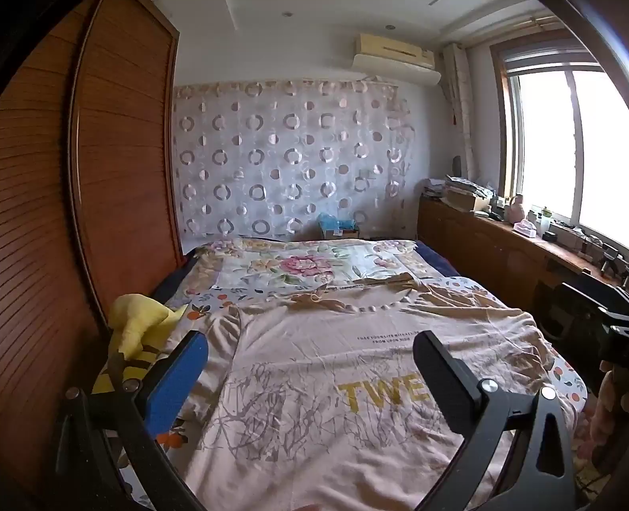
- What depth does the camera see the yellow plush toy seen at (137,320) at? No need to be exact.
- 0.4 m.
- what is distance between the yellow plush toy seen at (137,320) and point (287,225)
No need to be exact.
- 1.8 m.
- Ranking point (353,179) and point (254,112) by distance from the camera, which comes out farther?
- Point (353,179).
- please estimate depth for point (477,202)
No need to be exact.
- 1.5 m.
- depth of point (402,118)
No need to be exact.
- 1.9 m.
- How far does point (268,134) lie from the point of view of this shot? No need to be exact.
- 1.8 m.
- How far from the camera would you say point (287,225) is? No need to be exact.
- 2.1 m.
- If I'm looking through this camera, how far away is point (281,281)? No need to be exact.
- 1.1 m.
